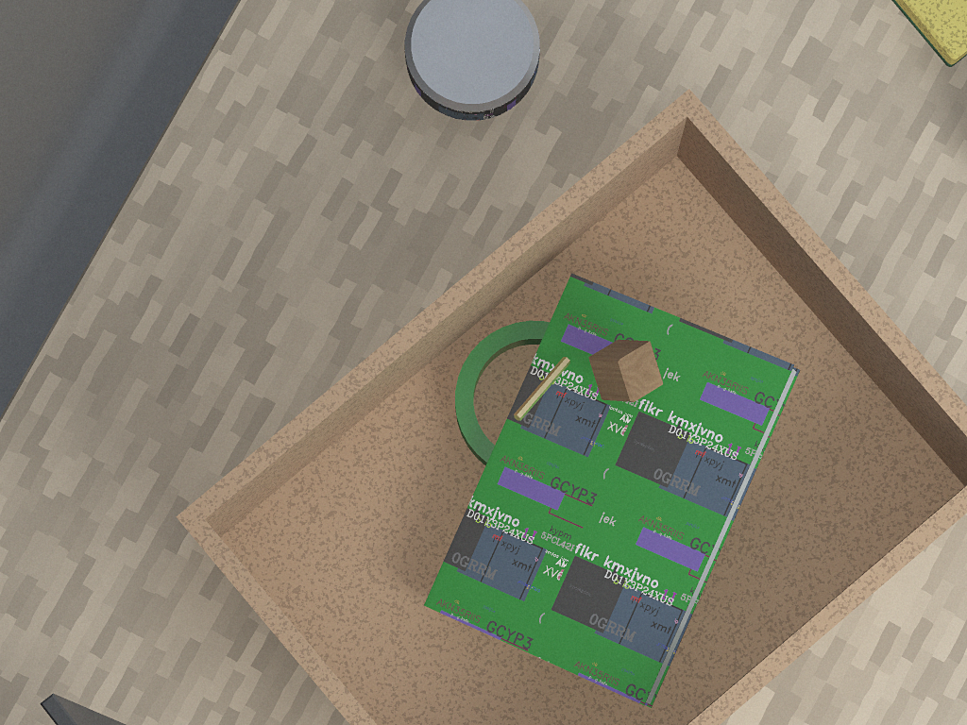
<question>The spot at (x=344, y=152) closer than 4 m to the lens?</question>
<answer>yes</answer>
<question>Give me the depth of the spot at (x=671, y=577). (in meters) Use a full sentence.</question>
<answer>The camera sees the spot at (x=671, y=577) at a depth of 2.12 m.</answer>
<question>distance camera the book seen at (x=612, y=495)
(in meters) Use a full sentence.</question>
<answer>Relative to the camera, the book seen at (x=612, y=495) sits at a depth of 2.14 m.</answer>
